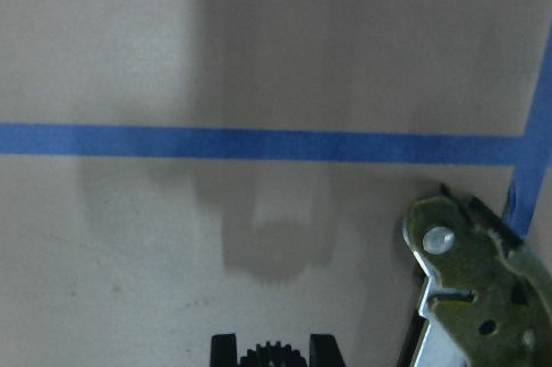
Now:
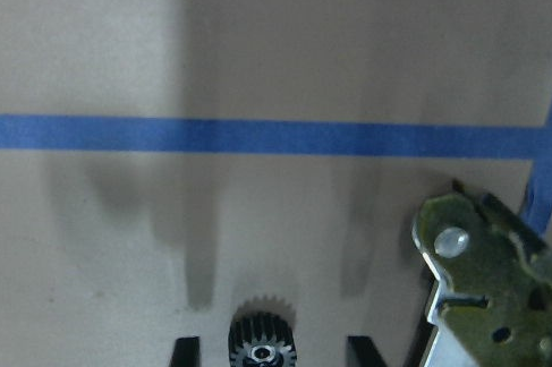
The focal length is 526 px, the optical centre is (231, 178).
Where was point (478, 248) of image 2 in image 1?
[463, 246]
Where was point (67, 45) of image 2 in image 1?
[94, 63]
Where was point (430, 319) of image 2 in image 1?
[421, 313]
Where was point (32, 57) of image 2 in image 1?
[62, 73]
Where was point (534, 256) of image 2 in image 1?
[511, 252]
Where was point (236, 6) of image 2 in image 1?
[243, 28]
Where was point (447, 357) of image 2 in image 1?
[438, 349]
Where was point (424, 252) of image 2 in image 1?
[414, 249]
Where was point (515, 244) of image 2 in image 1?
[494, 241]
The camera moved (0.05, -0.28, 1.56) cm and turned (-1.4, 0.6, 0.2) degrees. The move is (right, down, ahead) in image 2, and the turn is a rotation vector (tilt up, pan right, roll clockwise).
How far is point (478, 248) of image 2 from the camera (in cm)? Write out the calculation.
Same point in image 1: (463, 246)
Lens distortion: small
With the camera's turn undone = (463, 246) rotated by (1.4, -0.6, -0.2) degrees = (456, 232)
Disparity in x = 456 − 478 = -22 px
Pixels from centre = 456 − 231 = 225 px
Depth = (focal length × move right − pixels from centre × move ahead) ÷ disparity = (526 × 0.05 − 225 × 1.56) ÷ (-22) = (26.3 − 351) ÷ (-22) = -324.7 ÷ (-22) = 14.8 cm
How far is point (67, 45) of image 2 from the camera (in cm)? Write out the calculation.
Same point in image 1: (94, 63)
Lens distortion: small
With the camera's turn undone = (94, 63) rotated by (1.4, -0.6, -0.2) degrees = (87, 50)
Disparity in x = 87 − 67 = 20 px
Pixels from centre = 87 − 231 = -144 px
Depth = (focal length × move right − pixels from centre × move ahead) ÷ disparity = (526 × 0.05 − (-144) × 1.56) ÷ 20 = (26.3 − (-224.64)) ÷ 20 = 250.94 ÷ 20 = 12.5 cm
